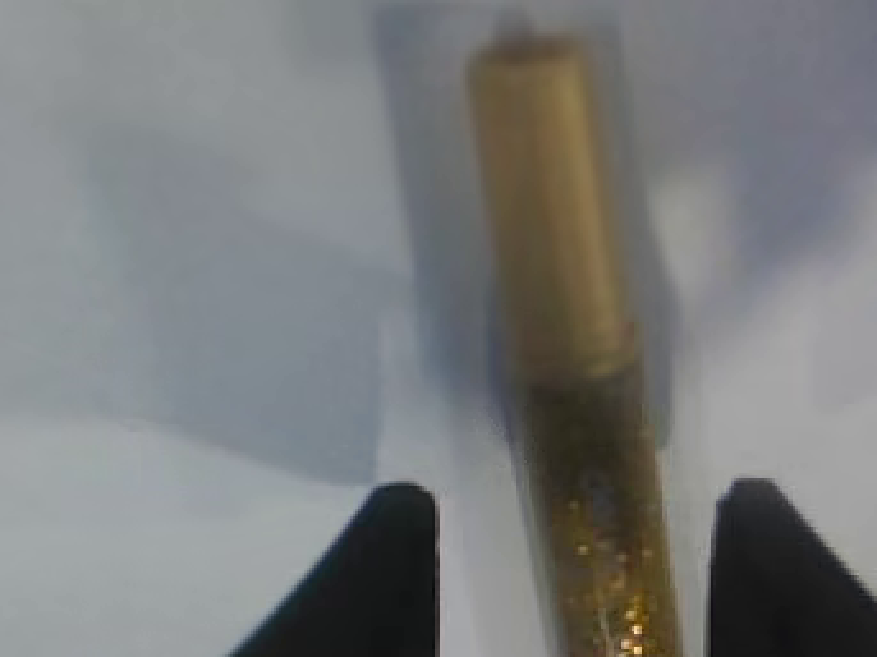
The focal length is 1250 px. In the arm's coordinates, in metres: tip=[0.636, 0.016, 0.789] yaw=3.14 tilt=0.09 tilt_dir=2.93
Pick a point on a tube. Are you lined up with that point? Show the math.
Tube: at (591, 515)
Where the gripper would land: (570, 524)
Error right in the image ≈ 0.003 m
Error up in the image ≈ 0.001 m
Image right, in the arm's axes = (cos(yaw), sin(yaw)) = (cos(3.14), sin(3.14)) = (-1.000, 0.002)
Image up, in the arm's axes = (-sin(yaw), cos(yaw)) = (-0.002, -1.000)
Move = error right · image right + error up · image up = 0.003 · (-1.000, 0.002) + 0.001 · (-0.002, -1.000) = (-0.003, -0.001) m
Goal = tip + move = (0.636, 0.016) + (-0.003, -0.001) = (0.633, 0.015) m
Distance to move = √((-0.003)² + (-0.001)²) = 0.003 m
Lined up (within 0.02 m)? 0.003 < 0.02, so yes
